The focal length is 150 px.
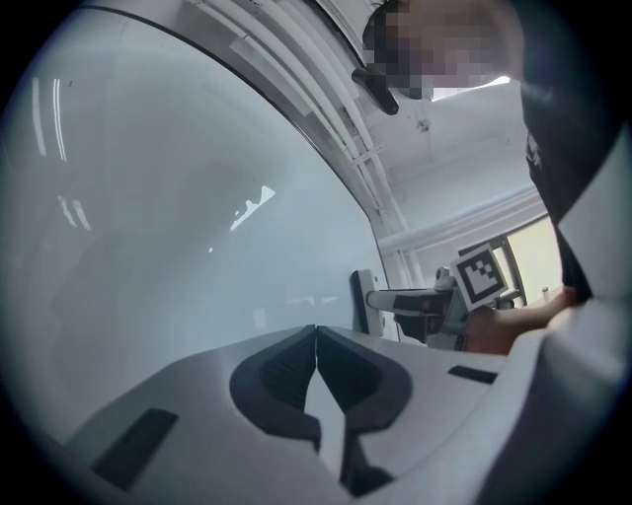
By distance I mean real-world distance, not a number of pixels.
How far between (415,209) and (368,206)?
2.615 ft

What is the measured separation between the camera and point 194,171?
3.23 inches

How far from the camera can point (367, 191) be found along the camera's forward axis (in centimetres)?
198.0

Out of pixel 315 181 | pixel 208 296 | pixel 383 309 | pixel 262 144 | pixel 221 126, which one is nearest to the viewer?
pixel 208 296

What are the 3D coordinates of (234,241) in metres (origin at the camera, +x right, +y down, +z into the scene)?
(-0.058, -0.008, 0.098)

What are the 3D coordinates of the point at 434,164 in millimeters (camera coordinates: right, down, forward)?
(2151, -1631, 2085)

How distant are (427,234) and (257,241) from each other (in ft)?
6.712

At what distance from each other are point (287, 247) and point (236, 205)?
0.060 m

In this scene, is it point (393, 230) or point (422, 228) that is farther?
point (393, 230)

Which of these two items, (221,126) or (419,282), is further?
(419,282)

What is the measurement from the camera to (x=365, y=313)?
0.226 m

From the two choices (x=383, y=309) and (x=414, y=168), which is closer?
(x=383, y=309)

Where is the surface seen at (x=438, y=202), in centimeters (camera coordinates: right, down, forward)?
(191.0, -78.5, 189.1)

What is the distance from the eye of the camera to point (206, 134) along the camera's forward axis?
95 mm

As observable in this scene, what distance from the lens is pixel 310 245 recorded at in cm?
17.8

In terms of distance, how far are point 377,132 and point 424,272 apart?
213.2cm

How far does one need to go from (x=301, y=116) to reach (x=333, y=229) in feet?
5.990

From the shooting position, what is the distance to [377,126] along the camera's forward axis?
5.391 ft

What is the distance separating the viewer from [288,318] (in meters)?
0.114

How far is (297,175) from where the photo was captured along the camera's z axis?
216 millimetres

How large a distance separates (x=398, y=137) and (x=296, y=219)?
2672 millimetres

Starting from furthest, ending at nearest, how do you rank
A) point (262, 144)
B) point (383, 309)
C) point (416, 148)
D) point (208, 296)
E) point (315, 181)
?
point (416, 148), point (315, 181), point (383, 309), point (262, 144), point (208, 296)

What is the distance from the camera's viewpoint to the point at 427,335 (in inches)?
6.97
